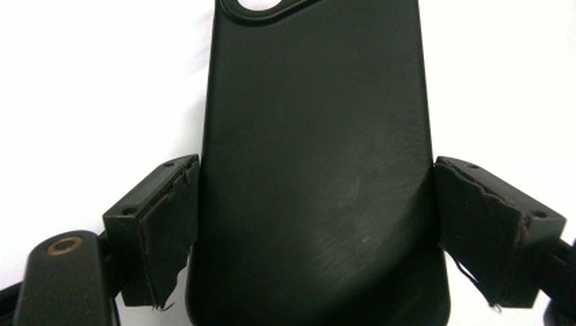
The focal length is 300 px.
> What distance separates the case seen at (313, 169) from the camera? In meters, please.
0.084 meters
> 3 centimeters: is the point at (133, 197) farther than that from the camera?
yes
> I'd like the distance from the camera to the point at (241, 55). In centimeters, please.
9.3 centimeters
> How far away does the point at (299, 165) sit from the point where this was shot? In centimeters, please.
8.5 centimeters
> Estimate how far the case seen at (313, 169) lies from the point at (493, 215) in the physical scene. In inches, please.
1.7 inches
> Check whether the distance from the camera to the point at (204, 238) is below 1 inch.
no
